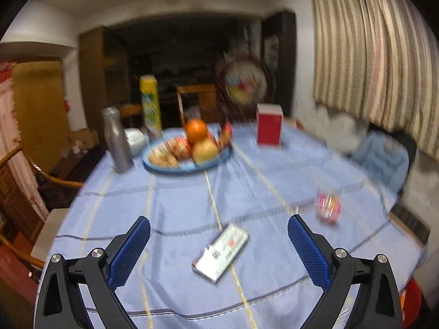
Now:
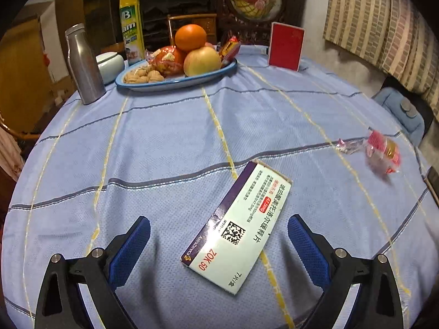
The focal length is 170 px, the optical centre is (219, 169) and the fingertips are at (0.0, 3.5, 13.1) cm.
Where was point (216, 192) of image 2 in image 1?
[210, 239]
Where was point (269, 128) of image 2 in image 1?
[245, 203]
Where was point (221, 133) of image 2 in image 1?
[215, 207]
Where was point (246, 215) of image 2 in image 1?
[222, 247]
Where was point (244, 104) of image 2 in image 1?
[232, 187]
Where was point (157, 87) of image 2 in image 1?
[175, 171]
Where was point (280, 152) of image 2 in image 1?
[248, 217]
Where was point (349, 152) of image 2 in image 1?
[301, 212]
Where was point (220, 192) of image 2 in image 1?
[212, 238]
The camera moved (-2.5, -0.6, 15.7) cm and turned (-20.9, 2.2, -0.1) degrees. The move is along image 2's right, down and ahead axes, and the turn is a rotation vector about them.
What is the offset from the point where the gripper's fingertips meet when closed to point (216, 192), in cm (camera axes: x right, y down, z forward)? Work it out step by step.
Same point in image 1: (210, 239)
Lens distortion: too large to triangulate
Depth: about 15.5 cm
Right of the camera = (x - centre x) * depth / focal length = (216 - 219) * 15.5 / 170 = -0.3 cm
Down from the camera = (y - centre y) * depth / focal length = (192 - 169) * 15.5 / 170 = 2.1 cm
Offset = (right, down, depth) - fingertips = (-0.3, 2.1, 15.5) - (0.0, 3.5, 13.1) = (-0.3, -1.4, 2.4) cm
Would closing now pinch that exact spot? no
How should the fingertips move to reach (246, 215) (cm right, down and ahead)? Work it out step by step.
Same point in image 1: (222, 247)
Lens distortion: too large to triangulate
Depth: about 11.7 cm
Right of the camera = (x - centre x) * depth / focal length = (246 - 219) * 11.7 / 170 = 1.9 cm
Down from the camera = (y - centre y) * depth / focal length = (215 - 169) * 11.7 / 170 = 3.2 cm
Offset = (right, down, depth) - fingertips = (1.9, 3.2, 11.7) - (0.0, 3.5, 13.1) = (1.9, -0.3, -1.4) cm
Would closing now pinch that exact spot? yes
